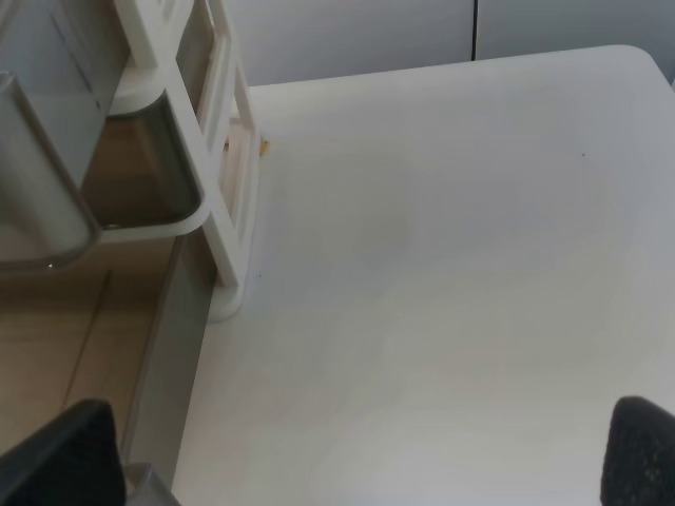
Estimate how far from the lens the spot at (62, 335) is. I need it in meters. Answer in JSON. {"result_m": 0.444}
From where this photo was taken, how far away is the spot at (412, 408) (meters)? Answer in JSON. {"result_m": 0.401}
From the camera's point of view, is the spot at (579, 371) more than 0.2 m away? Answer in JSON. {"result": true}
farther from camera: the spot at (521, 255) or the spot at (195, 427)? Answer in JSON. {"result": "spot at (521, 255)"}
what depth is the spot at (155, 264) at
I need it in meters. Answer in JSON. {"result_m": 0.451}
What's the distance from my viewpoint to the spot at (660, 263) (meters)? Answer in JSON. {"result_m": 0.454}
